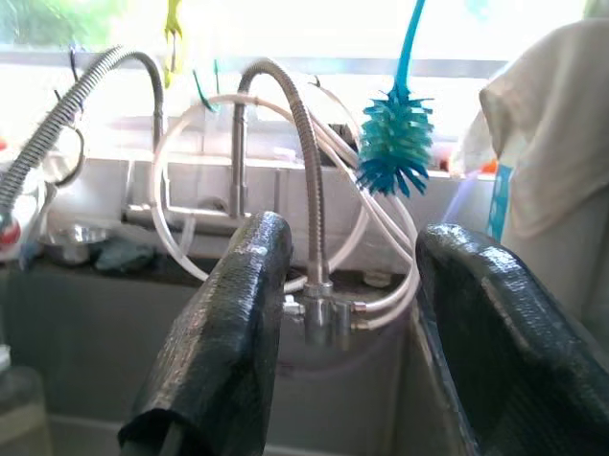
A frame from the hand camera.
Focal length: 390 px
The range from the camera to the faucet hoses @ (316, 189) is 30.2 centimetres.
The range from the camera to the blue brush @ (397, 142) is 29.4 centimetres.
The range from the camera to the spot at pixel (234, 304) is 6.2 centimetres.
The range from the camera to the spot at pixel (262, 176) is 45.1 centimetres.
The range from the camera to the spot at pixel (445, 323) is 8.4 centimetres.
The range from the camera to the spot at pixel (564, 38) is 28.5 centimetres.
